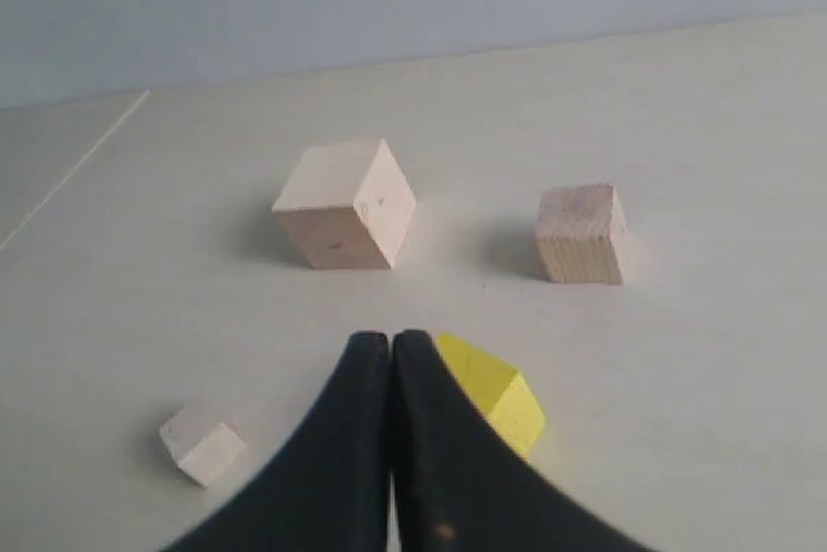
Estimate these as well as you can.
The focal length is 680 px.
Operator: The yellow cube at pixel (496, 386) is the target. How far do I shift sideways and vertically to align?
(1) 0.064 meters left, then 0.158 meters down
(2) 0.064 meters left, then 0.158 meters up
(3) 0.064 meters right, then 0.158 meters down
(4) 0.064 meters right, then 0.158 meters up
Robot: 3
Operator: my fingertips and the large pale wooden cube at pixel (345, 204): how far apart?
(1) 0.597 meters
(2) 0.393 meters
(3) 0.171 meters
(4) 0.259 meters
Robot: 2
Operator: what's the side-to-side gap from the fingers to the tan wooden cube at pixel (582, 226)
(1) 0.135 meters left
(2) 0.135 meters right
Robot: 2
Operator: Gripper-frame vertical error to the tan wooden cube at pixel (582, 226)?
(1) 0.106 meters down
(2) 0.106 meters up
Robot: 1
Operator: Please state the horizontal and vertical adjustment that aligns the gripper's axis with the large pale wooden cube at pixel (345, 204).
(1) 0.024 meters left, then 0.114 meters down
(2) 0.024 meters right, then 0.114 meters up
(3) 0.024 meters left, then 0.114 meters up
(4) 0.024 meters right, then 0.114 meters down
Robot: 1
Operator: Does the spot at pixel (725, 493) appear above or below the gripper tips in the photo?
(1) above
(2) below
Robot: 2
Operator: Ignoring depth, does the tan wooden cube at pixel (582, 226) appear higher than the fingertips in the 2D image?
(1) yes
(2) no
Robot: 1
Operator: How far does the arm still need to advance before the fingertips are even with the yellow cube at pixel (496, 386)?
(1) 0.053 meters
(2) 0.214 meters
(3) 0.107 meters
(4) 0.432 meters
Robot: 2
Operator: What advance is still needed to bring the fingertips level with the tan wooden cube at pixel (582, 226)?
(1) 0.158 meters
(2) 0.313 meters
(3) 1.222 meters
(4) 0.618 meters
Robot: 2
